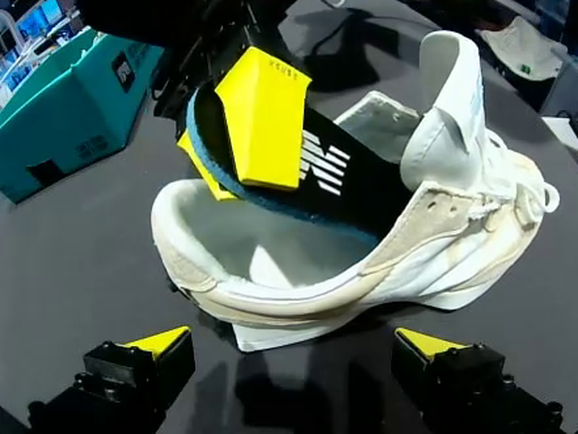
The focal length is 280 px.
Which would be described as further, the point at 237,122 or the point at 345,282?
the point at 345,282

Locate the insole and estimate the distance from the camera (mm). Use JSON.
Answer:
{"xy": [341, 176], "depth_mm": 109}

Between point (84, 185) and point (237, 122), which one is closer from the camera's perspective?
point (237, 122)

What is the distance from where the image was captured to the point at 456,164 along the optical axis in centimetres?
8.9

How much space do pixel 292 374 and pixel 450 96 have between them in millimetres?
181

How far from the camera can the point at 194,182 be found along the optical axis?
12.1 centimetres

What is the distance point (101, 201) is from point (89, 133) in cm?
9.7

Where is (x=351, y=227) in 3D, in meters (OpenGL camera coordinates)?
(0.024, -0.004, -0.105)

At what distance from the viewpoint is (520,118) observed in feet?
0.885

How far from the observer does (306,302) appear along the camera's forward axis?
4.49 inches

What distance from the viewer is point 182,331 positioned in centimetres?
9.5

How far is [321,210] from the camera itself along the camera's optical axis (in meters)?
0.097

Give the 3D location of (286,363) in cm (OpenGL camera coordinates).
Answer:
(-0.3, -10.0, -17.1)

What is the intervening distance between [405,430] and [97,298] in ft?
0.929

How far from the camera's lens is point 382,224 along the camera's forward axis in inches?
4.52

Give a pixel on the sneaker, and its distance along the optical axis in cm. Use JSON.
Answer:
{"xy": [446, 235], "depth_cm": 10.8}

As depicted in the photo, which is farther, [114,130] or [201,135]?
[114,130]

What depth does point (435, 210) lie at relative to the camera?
0.098m

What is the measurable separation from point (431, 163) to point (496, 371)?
7.3 cm
